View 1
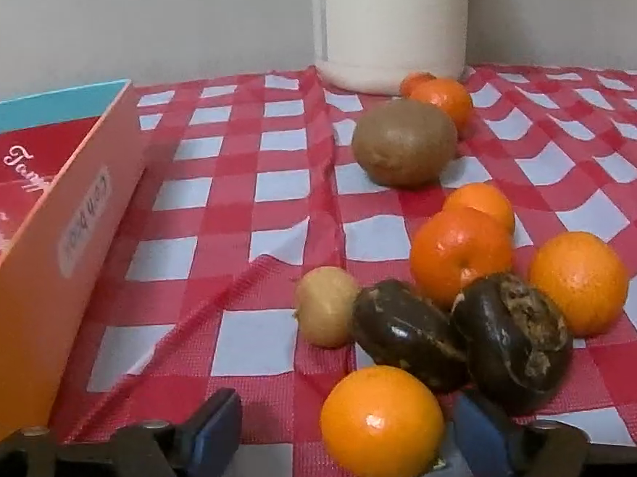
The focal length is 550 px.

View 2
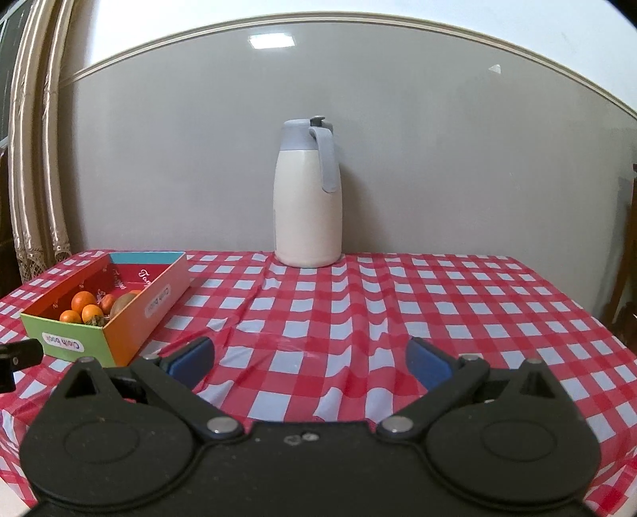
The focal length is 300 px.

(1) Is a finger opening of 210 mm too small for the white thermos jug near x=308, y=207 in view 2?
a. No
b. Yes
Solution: a. No
